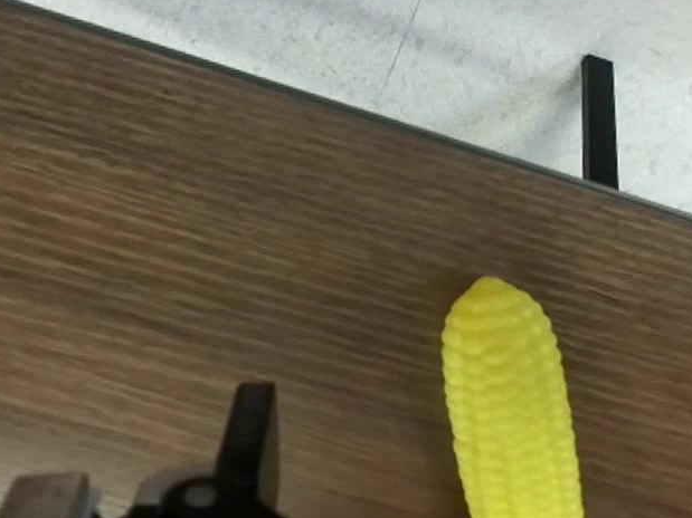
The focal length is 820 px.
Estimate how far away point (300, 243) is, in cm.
23.0
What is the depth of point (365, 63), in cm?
95.4
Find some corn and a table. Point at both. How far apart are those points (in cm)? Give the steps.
Corn: pixel (514, 435), depth ≈ 22.0 cm
Table: pixel (18, 230), depth ≈ 22.8 cm
Gap across the image ≈ 14.8 cm
Depth gap = 22.8 − 22.0 = 0.8 cm
Straight-line distance = √(gap across the image² + depth gap²) = √(14.8² + 0.8²) = 14.8 cm
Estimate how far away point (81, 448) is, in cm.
25.0
